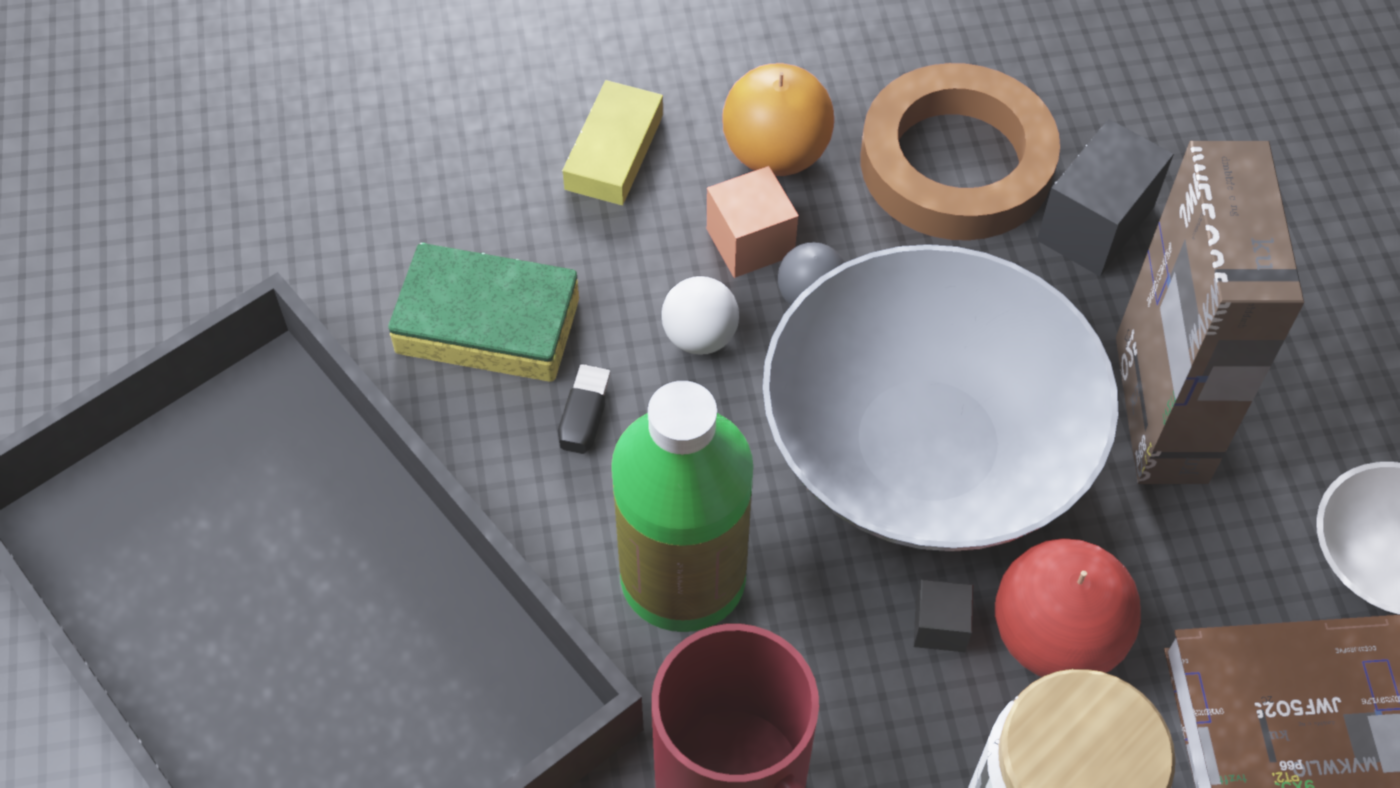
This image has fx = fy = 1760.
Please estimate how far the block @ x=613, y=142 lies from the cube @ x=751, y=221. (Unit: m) 0.110
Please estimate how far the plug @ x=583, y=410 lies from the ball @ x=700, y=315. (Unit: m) 0.082
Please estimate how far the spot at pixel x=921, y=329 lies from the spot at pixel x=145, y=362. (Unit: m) 0.419
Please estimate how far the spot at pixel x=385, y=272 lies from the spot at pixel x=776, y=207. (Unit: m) 0.229
